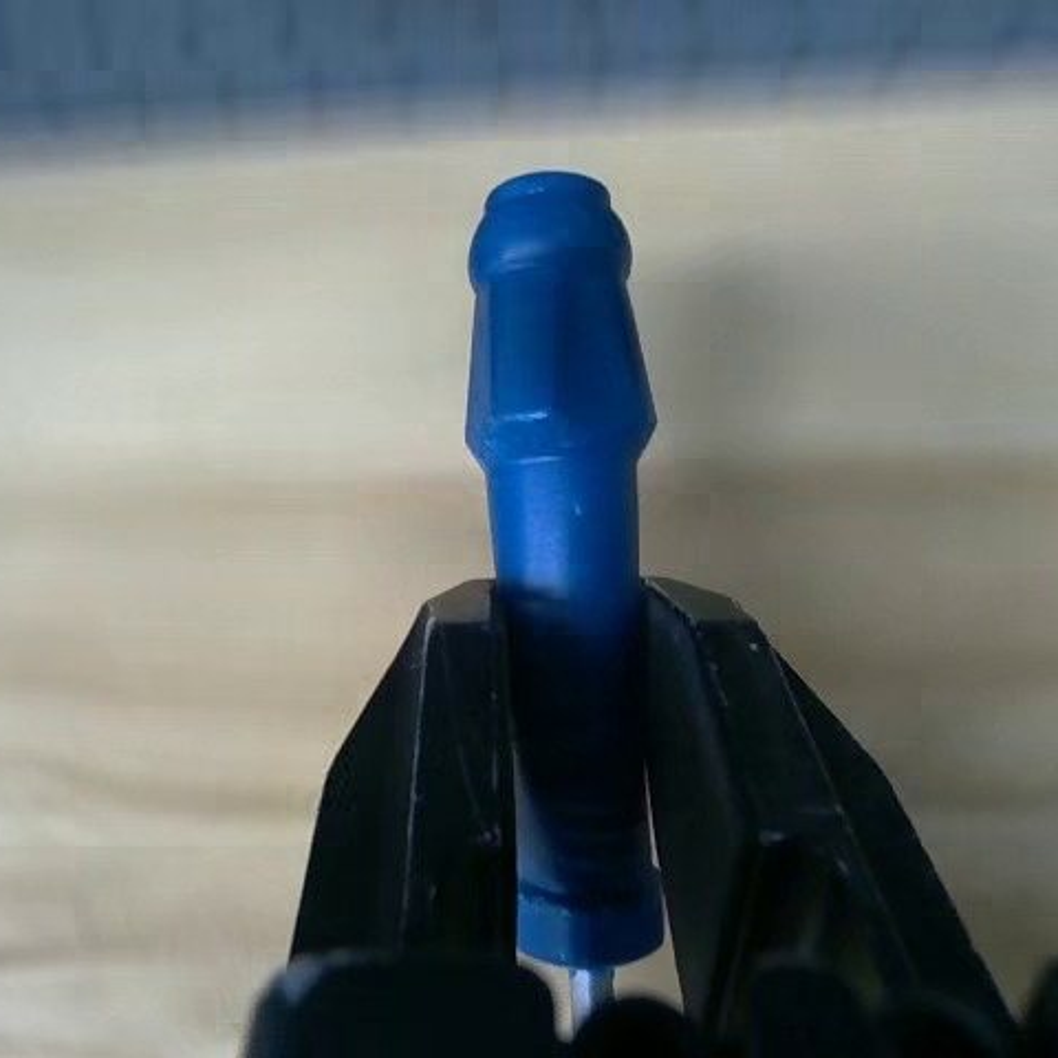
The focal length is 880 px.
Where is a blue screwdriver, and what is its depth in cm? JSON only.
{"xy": [558, 554], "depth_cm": 9.2}
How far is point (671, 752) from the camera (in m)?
0.08
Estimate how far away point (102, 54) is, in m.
0.24
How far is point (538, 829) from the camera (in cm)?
9.3
